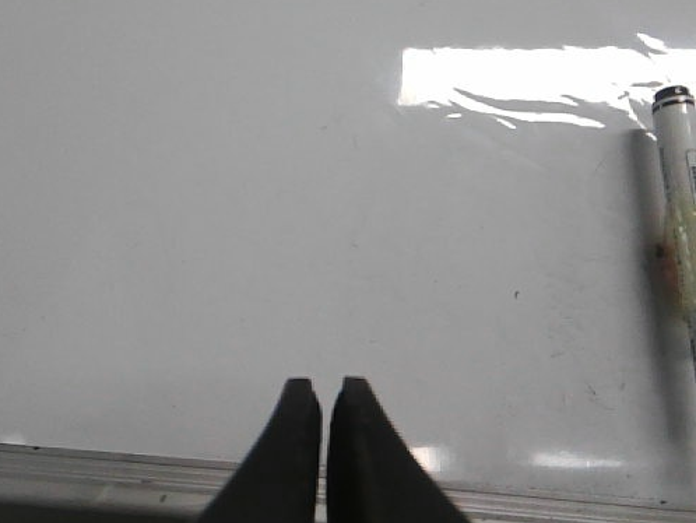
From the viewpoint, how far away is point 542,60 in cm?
29.1

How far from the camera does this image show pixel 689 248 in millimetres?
253

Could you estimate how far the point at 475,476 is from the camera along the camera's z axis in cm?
25.4

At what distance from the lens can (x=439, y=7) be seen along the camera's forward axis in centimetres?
29.6

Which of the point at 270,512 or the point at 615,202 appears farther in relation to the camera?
the point at 615,202

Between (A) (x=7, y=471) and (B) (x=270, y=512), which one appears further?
(A) (x=7, y=471)

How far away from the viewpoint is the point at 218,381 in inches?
10.19

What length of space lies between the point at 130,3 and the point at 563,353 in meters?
0.230

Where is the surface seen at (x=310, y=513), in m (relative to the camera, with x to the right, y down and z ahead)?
(-0.004, 0.027, 0.075)

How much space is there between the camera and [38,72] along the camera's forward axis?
28.5cm

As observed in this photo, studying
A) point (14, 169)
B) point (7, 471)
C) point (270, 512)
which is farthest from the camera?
point (14, 169)

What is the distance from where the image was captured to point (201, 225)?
0.891ft

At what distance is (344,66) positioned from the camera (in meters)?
0.288

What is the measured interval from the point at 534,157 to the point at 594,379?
0.089m

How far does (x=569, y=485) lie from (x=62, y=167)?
0.229 metres

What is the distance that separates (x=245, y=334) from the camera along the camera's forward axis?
0.263 metres

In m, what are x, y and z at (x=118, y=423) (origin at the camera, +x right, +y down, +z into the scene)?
(-0.085, 0.059, 0.255)

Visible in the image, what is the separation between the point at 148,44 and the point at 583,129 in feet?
0.609

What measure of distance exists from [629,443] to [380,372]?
0.305ft

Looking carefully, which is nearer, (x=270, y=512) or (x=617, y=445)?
(x=270, y=512)

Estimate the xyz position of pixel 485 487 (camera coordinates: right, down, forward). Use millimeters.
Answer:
(49, 80, 253)

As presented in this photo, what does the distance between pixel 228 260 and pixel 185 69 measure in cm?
8.6

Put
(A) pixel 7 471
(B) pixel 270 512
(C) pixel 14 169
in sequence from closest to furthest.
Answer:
1. (B) pixel 270 512
2. (A) pixel 7 471
3. (C) pixel 14 169
